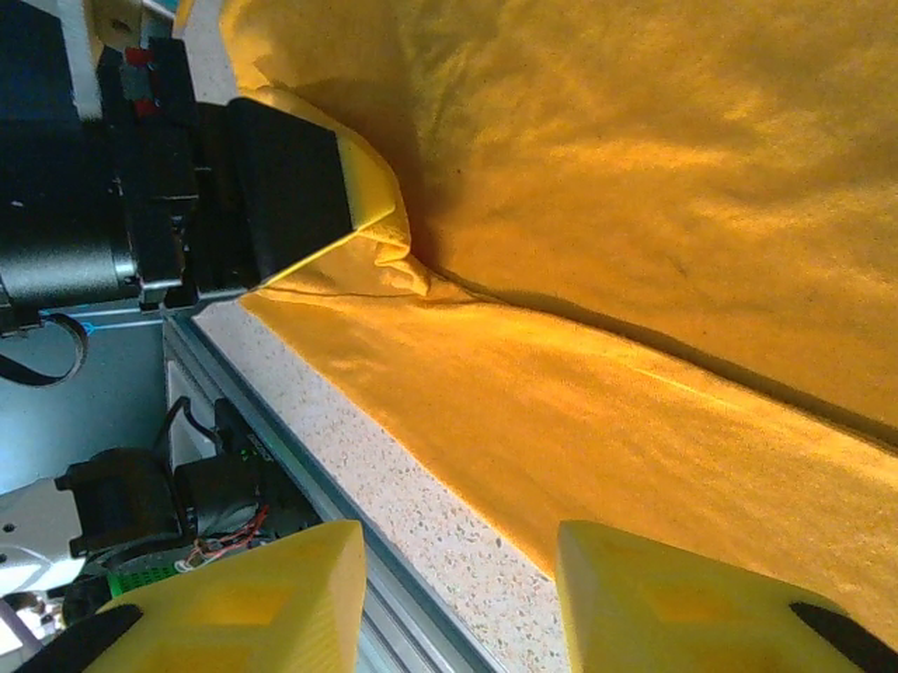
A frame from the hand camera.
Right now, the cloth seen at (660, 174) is one hundred thirty-three millimetres from the gripper tips.
